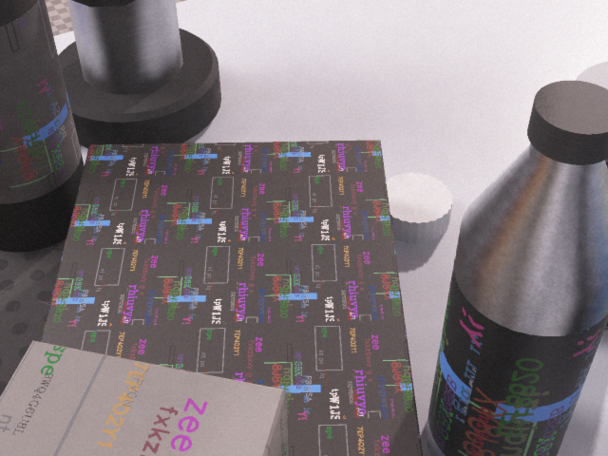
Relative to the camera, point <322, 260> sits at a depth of 43.0 cm.
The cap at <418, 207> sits 52.6 cm from the camera.
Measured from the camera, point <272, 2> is 73.3 cm away.
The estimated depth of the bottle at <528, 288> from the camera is 31.0 cm.
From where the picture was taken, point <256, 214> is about 45.4 cm away.
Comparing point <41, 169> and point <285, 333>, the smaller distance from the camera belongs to point <285, 333>.
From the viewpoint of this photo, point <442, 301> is 49.5 cm away.
